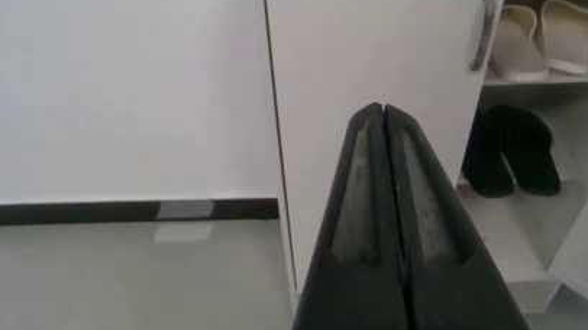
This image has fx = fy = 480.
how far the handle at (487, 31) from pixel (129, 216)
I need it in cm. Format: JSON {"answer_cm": 90.8}
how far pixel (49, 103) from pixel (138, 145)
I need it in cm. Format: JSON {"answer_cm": 17.4}
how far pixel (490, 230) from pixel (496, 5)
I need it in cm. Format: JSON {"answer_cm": 58.6}
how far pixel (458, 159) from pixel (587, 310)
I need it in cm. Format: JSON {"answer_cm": 61.0}
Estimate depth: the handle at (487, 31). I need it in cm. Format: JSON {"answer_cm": 51.2}
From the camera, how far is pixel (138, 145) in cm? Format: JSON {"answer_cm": 100.0}
